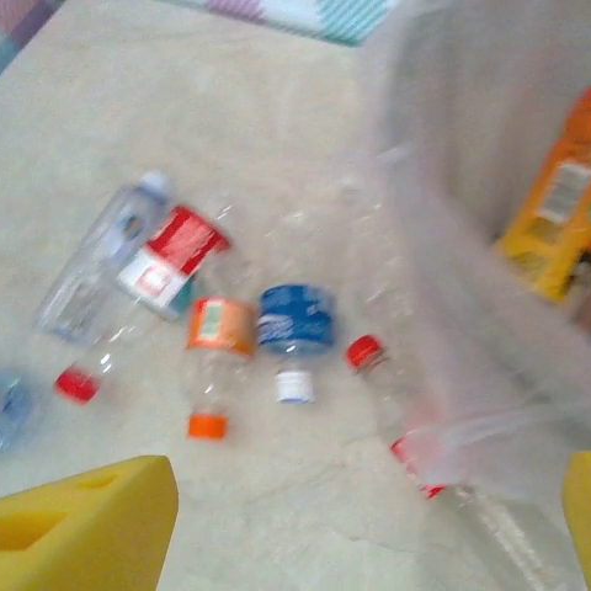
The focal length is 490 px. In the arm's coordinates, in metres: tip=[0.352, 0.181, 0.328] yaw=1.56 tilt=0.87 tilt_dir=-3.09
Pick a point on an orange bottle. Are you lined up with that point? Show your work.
Orange bottle: pixel (585, 185)
Spot straight below the gripper: (402, 500)
Gap right in the picture ≈ 0.117 m
Gap up in the picture ≈ 0.167 m
Picture right, in the arm's axes = (cos(yaw), sin(yaw)) = (cos(1.56), sin(1.56)) = (0.011, 1.000)
Picture up, in the arm's axes = (-sin(yaw), cos(yaw)) = (-1.000, 0.011)
Move = gap right · picture right + gap up · picture up = 0.117 · (0.011, 1.000) + 0.167 · (-1.000, 0.011) = (-0.166, 0.119) m
Goal = tip + move = (0.352, 0.181) + (-0.166, 0.119) = (0.186, 0.300) m
Length of the move = √((-0.166)² + 0.119²) = 0.204 m
Lined up (within 0.02 m)? 0.204 ≥ 0.02, so no
